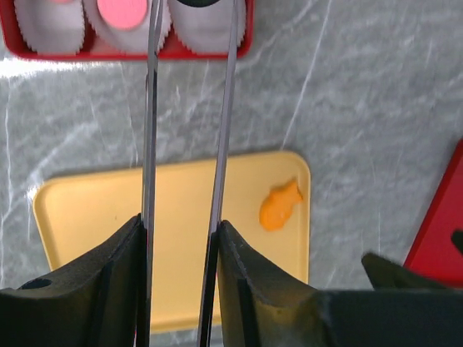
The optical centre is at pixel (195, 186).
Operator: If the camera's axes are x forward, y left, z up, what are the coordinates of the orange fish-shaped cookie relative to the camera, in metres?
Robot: [0.367, -0.092, -0.023]
